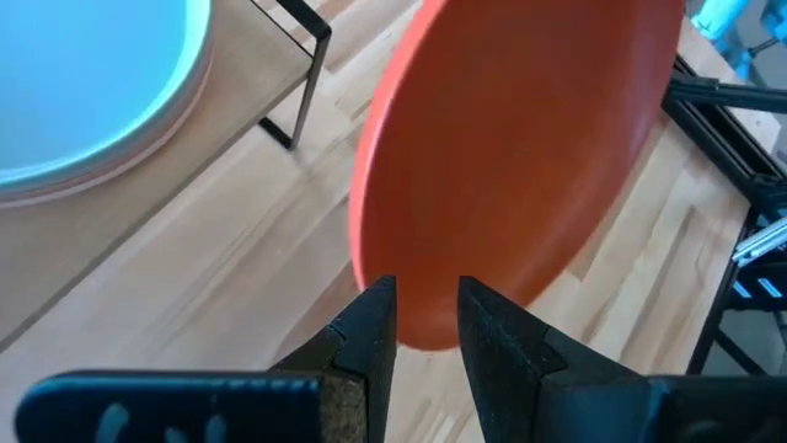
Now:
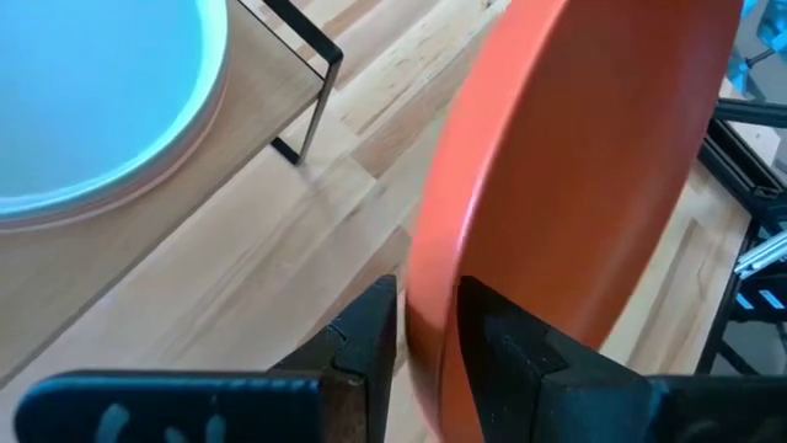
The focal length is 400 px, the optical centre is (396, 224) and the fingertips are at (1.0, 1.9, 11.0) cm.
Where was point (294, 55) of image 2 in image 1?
[287, 37]
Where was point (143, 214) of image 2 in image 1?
[125, 193]
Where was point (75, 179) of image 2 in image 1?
[60, 153]
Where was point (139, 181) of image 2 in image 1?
[120, 157]
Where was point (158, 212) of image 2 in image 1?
[141, 191]
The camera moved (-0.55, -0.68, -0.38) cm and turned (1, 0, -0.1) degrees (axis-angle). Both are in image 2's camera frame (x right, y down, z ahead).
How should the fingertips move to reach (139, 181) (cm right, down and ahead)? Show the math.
Match in image 1: (120, 157)
Lens distortion: small
With the camera's turn undone = (120, 157) rotated by (-1, 0, 0.1) degrees = (121, 164)
Shift in x = 121 - 139 = -18 px
Pixels from centre = 121 - 396 = -275 px
Depth = (focal length * move right - pixels from centre * move ahead) / shift = (400 * (-0.55) - (-275) * (-0.38)) / (-18) = (-220 - 104.5) / (-18) = -324.5 / (-18) = 18.0 cm
Right of the camera = (x - centre x) * depth / focal length = (139 - 396) * 18.0 / 400 = -11.6 cm
Down from the camera = (y - centre y) * depth / focal length = (181 - 224) * 18.0 / 400 = -1.9 cm
From the fingertips = (right, down, depth) - fingertips = (-11.6, -1.9, 18.0) - (1.0, 1.9, 11.0) = (-12.6, -3.8, 7.0) cm
Would the fingertips close on that exact spot? no
